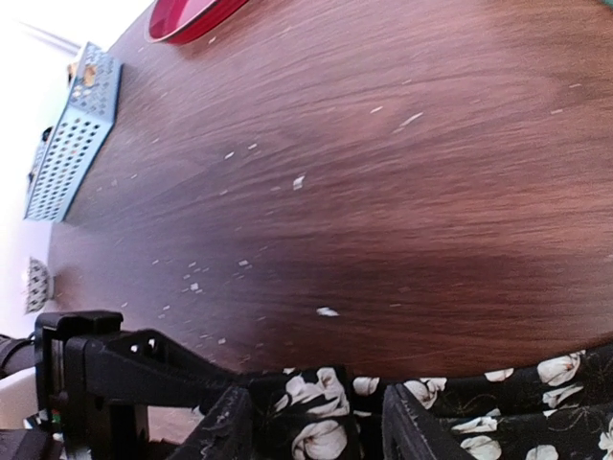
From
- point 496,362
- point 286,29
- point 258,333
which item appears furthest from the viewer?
point 286,29

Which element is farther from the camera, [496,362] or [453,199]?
[453,199]

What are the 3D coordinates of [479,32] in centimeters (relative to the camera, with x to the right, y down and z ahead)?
(8.2, -9.5, 12.4)

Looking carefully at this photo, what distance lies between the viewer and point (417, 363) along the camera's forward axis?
11.8 centimetres

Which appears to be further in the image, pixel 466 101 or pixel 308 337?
pixel 308 337

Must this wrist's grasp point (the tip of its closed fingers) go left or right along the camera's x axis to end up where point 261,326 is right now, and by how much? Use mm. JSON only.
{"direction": "left", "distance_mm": 28}

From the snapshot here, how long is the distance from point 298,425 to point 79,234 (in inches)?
18.49

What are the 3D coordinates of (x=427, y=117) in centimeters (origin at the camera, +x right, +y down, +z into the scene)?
(5.2, -5.0, 13.5)

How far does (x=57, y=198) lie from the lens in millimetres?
443

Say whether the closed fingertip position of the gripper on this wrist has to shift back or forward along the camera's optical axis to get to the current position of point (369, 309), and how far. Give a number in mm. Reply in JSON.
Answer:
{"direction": "forward", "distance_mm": 43}

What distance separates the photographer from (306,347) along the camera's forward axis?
5.85 inches

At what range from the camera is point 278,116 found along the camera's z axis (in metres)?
0.190

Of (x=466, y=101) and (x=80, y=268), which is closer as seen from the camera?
(x=466, y=101)

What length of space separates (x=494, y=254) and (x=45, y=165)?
0.554 meters

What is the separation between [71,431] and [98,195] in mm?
366

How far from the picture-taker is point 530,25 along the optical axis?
0.357 feet

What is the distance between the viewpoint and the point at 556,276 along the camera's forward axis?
0.306 ft

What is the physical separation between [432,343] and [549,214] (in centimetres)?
6.7

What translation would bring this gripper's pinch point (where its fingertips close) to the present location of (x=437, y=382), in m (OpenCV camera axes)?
(0.047, 0.005, 0.017)

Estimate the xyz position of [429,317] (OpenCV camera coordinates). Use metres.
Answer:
(0.047, 0.035, 0.119)

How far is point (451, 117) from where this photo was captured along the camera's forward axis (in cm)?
12.8

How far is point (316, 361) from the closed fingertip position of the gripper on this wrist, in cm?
5.2

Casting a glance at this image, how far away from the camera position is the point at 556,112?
0.329ft

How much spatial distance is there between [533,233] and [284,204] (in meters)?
0.121

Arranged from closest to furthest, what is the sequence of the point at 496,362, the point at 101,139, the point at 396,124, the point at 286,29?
the point at 496,362 → the point at 396,124 → the point at 286,29 → the point at 101,139

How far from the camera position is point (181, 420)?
19.4 centimetres

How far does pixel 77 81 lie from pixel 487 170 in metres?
0.500
